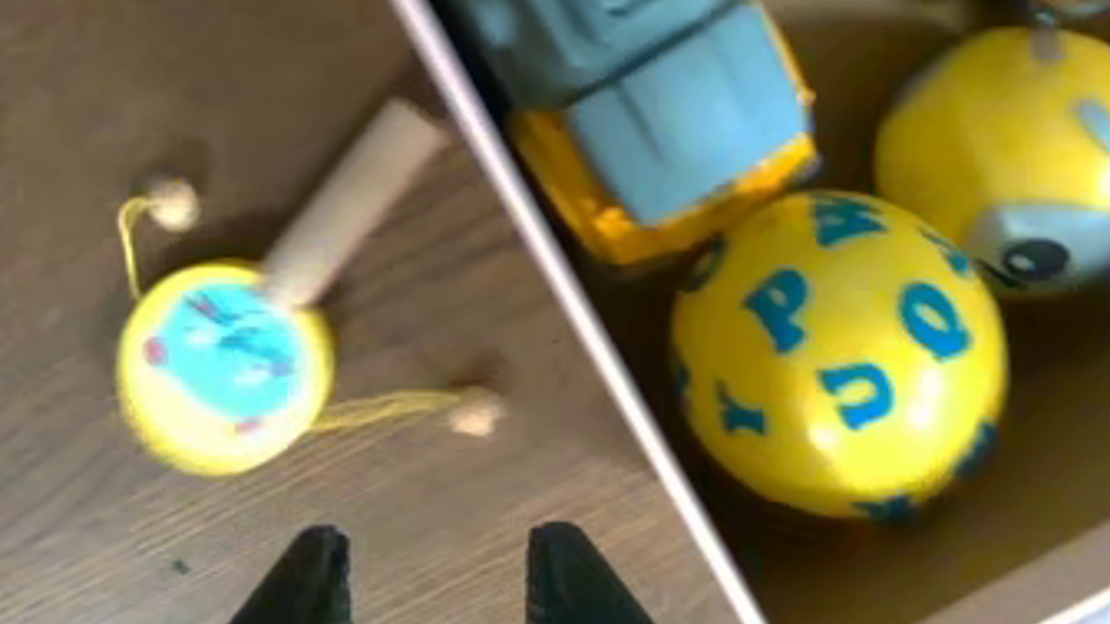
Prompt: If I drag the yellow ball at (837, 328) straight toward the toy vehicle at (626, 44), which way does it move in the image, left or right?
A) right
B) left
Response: B

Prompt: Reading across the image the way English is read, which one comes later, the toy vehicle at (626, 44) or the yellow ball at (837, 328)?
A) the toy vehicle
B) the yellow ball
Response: B

